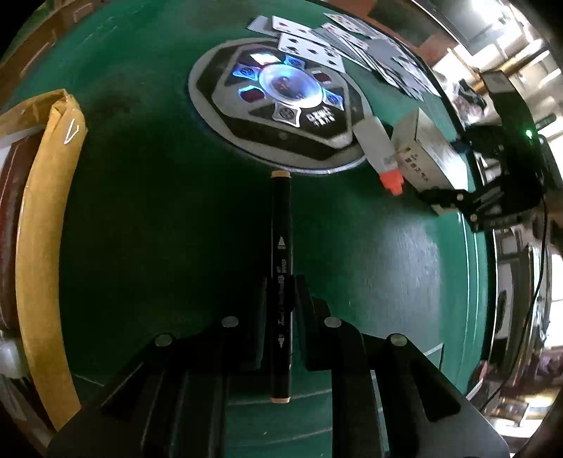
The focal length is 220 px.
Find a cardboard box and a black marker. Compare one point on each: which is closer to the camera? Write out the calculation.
Cardboard box: at (429, 162), depth ≈ 15.9 cm
Black marker: at (280, 307), depth ≈ 10.8 cm
Compare the depths: 10.8 < 15.9
Closer to the camera: black marker
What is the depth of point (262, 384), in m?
0.115
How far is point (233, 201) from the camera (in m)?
0.135
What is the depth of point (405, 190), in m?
0.190
